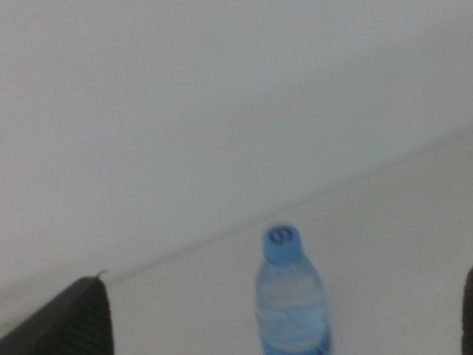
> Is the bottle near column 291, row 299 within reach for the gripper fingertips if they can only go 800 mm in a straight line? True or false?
true
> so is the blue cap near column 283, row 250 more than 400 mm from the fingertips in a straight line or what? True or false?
false
